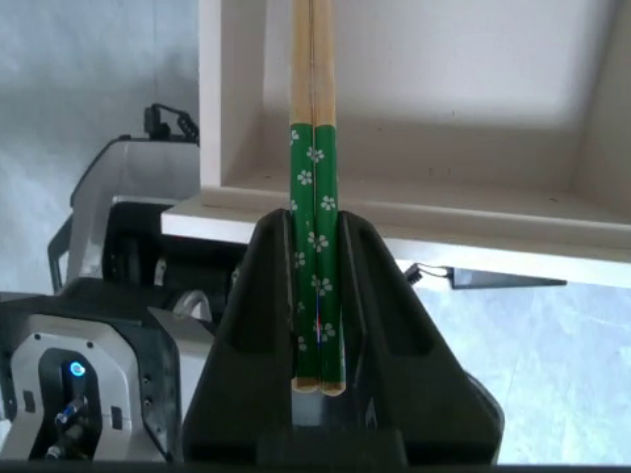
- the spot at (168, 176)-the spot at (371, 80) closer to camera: spot at (371, 80)
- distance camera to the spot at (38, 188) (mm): 914
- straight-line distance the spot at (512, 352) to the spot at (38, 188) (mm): 1053
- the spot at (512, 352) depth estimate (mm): 874
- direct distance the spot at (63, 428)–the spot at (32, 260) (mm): 763
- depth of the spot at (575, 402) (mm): 902
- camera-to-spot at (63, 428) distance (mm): 415
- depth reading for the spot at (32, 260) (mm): 1017
